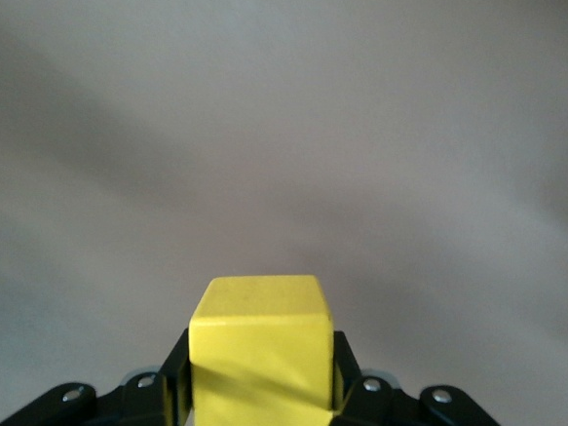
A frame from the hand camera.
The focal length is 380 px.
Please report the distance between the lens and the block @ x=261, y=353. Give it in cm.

about 13 cm

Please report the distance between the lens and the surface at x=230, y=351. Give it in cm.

about 13 cm

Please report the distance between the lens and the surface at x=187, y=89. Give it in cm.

about 35 cm

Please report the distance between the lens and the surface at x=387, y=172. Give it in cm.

about 35 cm

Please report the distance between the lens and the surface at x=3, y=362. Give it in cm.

about 45 cm

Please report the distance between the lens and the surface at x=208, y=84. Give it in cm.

about 34 cm

